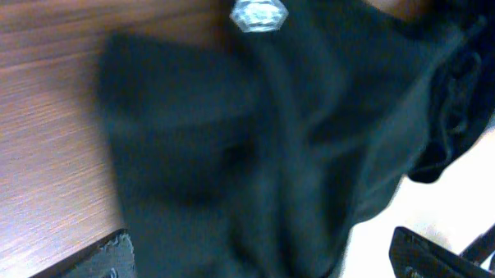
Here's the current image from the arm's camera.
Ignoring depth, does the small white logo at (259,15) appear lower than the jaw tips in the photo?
No.

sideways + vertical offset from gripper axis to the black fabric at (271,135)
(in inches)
Correction is 0.2 inches right and 0.2 inches up.

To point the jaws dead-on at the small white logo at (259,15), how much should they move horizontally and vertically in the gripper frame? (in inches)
Translate 0.1 inches left and 2.9 inches up.

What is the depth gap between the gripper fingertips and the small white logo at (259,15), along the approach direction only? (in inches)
3.7 inches forward.

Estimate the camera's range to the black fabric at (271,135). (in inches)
6.6 inches or so.

